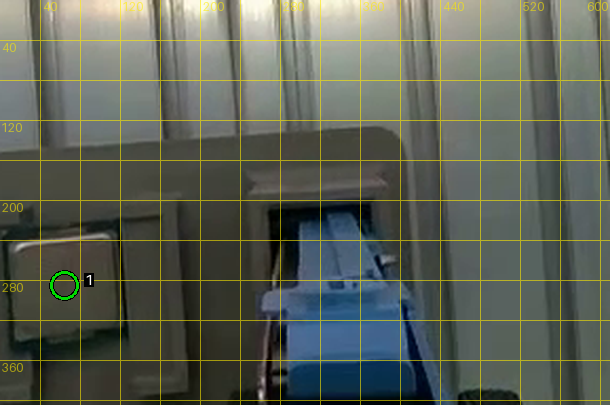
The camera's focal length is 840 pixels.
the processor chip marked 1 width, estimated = 3 centimetres.
